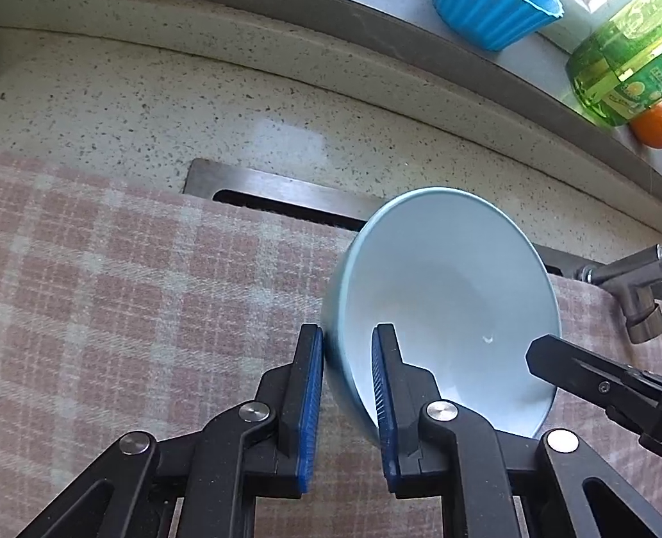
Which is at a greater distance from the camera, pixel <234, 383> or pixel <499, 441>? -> pixel <234, 383>
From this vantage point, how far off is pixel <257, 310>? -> 8.3 inches
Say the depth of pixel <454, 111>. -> 12.5 inches
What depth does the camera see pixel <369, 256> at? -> 5.8 inches
